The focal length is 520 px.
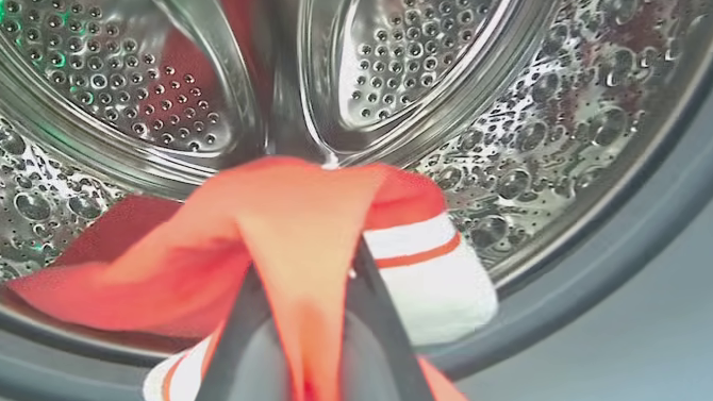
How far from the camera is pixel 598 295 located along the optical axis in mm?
148

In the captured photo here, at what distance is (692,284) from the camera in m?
0.133

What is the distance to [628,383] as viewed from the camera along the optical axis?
0.134 m

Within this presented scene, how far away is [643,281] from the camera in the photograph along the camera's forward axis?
0.461 ft
